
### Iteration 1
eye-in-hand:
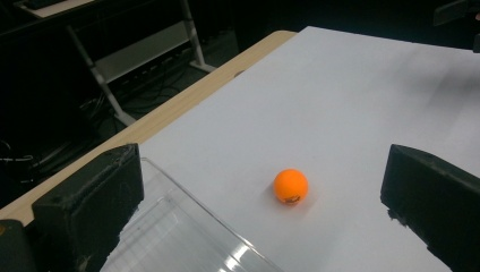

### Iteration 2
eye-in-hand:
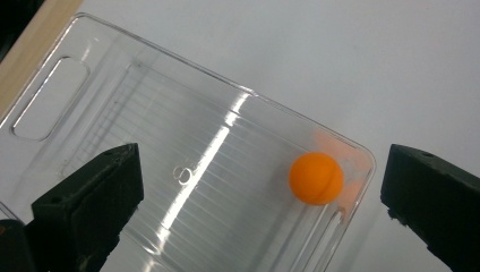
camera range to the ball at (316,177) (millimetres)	176
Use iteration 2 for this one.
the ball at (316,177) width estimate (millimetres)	40
